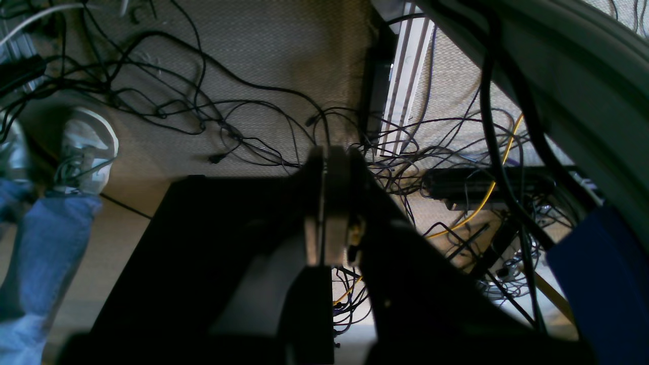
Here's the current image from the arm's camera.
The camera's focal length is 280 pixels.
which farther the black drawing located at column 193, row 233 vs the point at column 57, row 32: not in the image
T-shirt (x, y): not in view
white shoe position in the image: column 86, row 151
